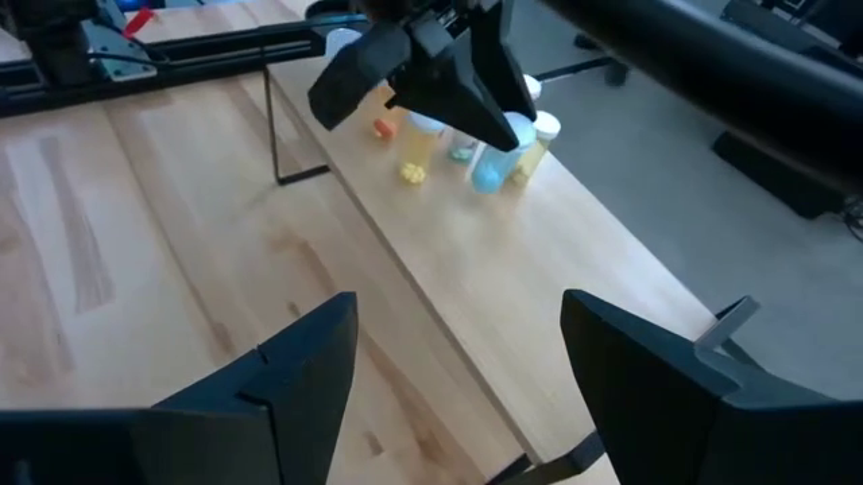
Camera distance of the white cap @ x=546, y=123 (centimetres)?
33.7 cm.
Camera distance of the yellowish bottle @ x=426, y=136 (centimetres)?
31.9 cm.
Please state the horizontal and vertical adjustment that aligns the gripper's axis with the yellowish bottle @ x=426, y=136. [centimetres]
Slide 1.3 cm left and 1.3 cm up.
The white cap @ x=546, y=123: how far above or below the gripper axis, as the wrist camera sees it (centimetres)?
You need 2.0 cm up.
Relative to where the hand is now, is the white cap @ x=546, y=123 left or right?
Right for the white cap @ x=546, y=123.
